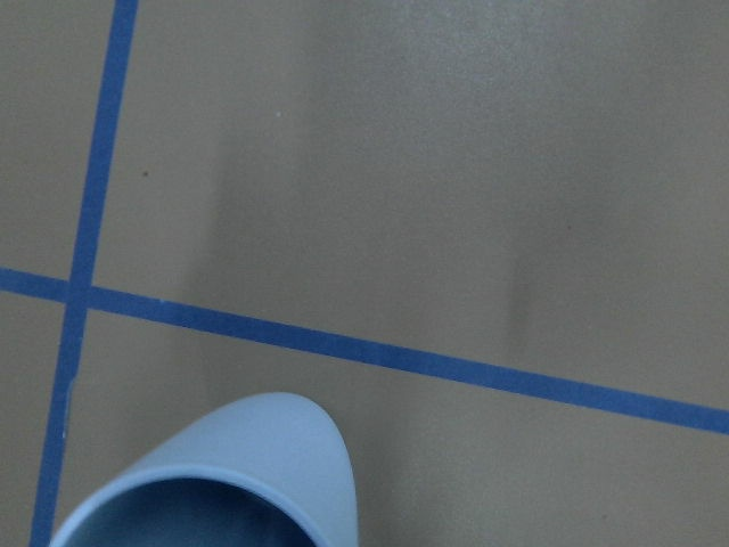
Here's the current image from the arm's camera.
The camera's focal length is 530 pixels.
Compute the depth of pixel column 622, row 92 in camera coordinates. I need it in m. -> about 0.212 m
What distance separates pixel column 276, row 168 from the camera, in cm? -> about 22.0 cm
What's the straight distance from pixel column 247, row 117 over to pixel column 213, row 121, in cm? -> about 1.4 cm
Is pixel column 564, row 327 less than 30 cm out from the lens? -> yes
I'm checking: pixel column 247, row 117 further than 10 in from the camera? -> no
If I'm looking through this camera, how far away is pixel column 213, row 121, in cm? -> about 22.0 cm
